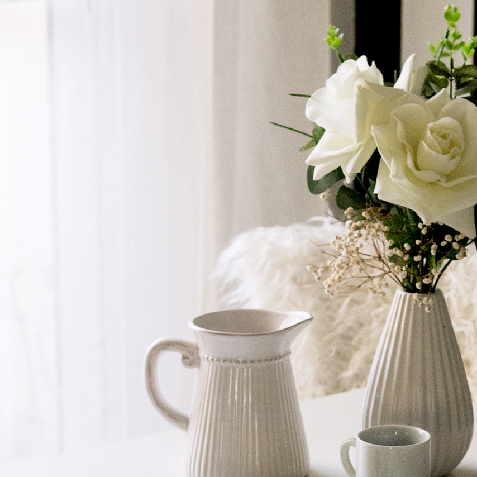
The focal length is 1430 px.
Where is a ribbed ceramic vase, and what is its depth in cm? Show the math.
Pixel: (422, 378)
Endpoints: (401, 289), (442, 475)
Apparent size = sqrt((442 - 401)**2 + (475 - 289)**2) = 190 px
Physical size ~ 18.1 cm
Depth = focal length * physical size / apparent size = 1430 * 18.1 / 190 = 136.2 cm
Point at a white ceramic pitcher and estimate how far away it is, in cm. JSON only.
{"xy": [240, 400], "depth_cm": 132.2}
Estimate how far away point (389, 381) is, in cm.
135.8
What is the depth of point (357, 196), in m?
1.33
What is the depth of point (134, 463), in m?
1.44
